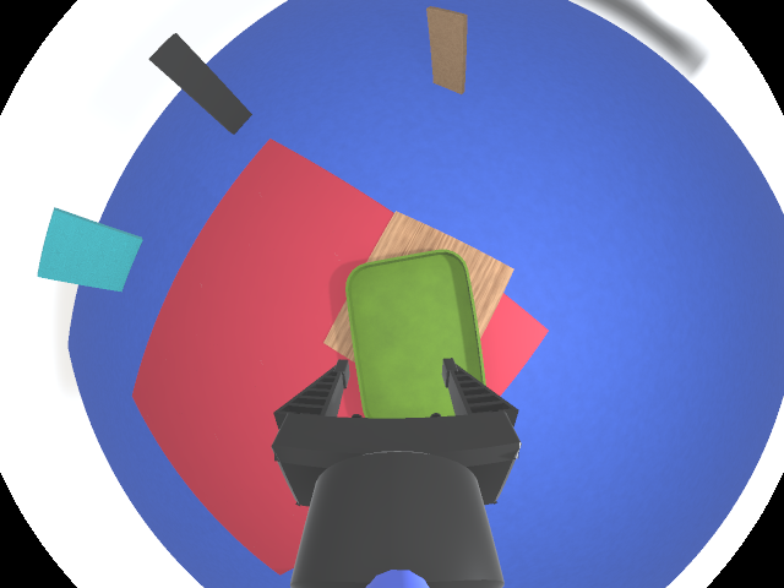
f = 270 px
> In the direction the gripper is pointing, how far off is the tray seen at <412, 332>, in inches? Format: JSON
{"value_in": 9.2}
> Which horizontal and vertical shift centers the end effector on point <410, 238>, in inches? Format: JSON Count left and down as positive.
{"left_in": -1.1, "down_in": -2.7}
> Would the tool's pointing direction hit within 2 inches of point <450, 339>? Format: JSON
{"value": false}
